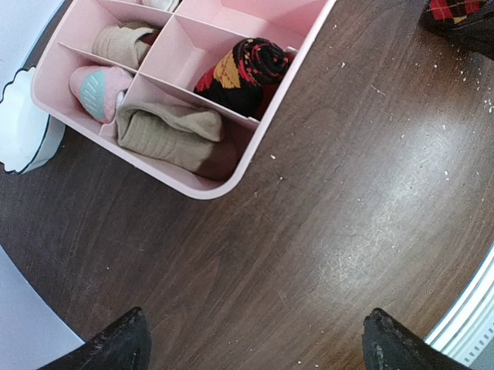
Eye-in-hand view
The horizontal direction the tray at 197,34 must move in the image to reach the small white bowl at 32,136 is left.
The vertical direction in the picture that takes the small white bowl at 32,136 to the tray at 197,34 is up.
